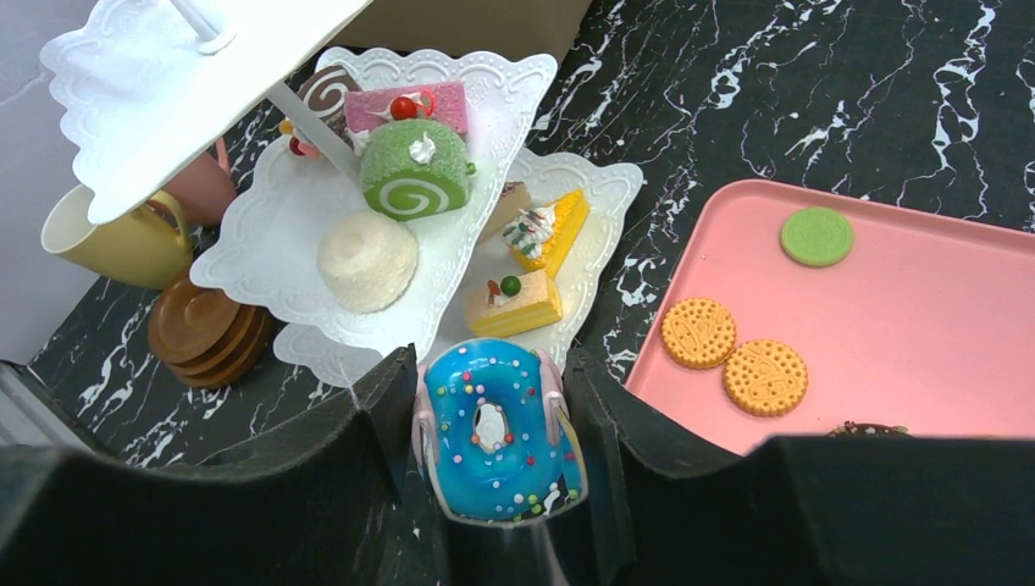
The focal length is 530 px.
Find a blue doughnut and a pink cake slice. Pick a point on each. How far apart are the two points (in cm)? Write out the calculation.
Blue doughnut: pixel (497, 479), depth ≈ 19.5 cm
Pink cake slice: pixel (367, 103), depth ≈ 30.3 cm
Offset in the image plane ≈ 19.5 cm
Depth offset = 30.3 − 19.5 = 10.8 cm
Distance = √(offset in the image plane² + depth offset²) = √(19.5² + 10.8²) = 22.3 cm
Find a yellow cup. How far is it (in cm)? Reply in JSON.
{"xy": [131, 249], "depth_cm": 49.3}
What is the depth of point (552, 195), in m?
0.437
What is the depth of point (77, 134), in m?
0.209
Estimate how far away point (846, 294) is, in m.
0.342
